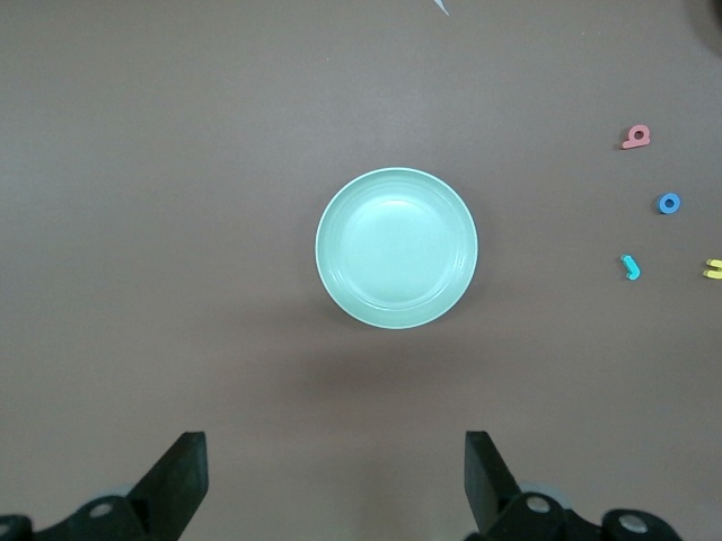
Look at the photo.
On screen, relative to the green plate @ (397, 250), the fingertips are lower.
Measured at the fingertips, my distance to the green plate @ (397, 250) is 40cm.
